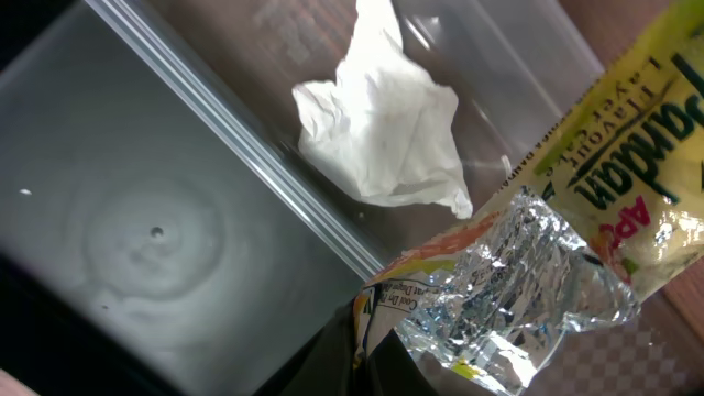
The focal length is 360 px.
The distance of the surface at (81, 266) from the surface at (191, 223) is about 7.4cm.
Looking through the camera, the surface at (167, 343) is about 23.9cm away.
From where the picture was taken, the surface at (191, 223) is about 23.0cm away.
The surface at (81, 266) appears at a camera distance of 22.5cm.
Measured from the camera, the surface at (271, 145) is 22.9cm away.
The depth of the surface at (348, 142) is 22.1cm.
Measured from the camera, the surface at (46, 292) is 22.5cm away.
